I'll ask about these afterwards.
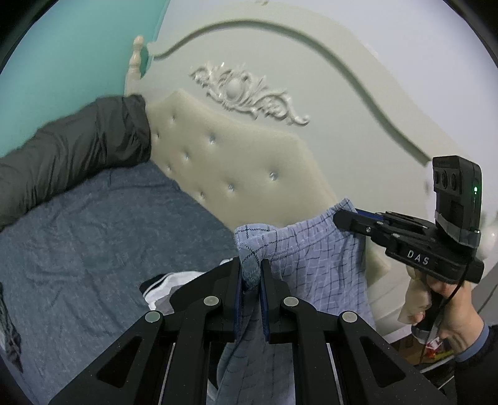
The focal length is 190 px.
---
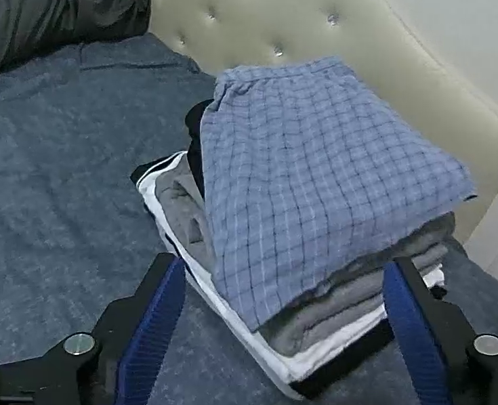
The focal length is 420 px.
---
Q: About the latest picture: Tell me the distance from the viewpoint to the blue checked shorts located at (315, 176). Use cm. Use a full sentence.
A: The camera is separated from the blue checked shorts located at (315, 176) by 34.5 cm.
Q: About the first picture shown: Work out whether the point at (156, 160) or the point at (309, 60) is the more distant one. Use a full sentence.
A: Checking the point at (156, 160) against the point at (309, 60), the farther from the camera turns out to be the point at (156, 160).
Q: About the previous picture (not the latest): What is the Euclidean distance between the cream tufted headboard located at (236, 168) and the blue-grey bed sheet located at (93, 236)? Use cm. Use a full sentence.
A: Measured point to point, the cream tufted headboard located at (236, 168) and the blue-grey bed sheet located at (93, 236) are 47.0 cm apart.
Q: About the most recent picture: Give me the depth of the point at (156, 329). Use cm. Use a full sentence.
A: The scene depth at the point at (156, 329) is 9.8 cm.
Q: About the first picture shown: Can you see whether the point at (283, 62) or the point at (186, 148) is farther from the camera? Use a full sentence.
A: Of the point at (283, 62) and the point at (186, 148), the more distant from the viewpoint is the point at (186, 148).
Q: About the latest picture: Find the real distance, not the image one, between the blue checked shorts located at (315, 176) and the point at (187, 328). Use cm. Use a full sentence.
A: A string stretched from the blue checked shorts located at (315, 176) to the point at (187, 328) would measure 26.0 cm.
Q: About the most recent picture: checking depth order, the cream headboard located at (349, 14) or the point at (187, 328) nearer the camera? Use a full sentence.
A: Between the cream headboard located at (349, 14) and the point at (187, 328), the one that comes first in depth is the point at (187, 328).
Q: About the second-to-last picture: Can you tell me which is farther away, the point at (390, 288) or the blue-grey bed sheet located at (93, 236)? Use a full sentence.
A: Of the pair the point at (390, 288) and the blue-grey bed sheet located at (93, 236), the one farther out is the blue-grey bed sheet located at (93, 236).
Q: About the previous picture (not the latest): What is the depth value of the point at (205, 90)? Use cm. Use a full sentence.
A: The point at (205, 90) sits 42.9 cm from the camera.
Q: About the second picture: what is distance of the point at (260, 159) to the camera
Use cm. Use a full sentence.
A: Looking through the camera, the point at (260, 159) is about 35.9 cm away.
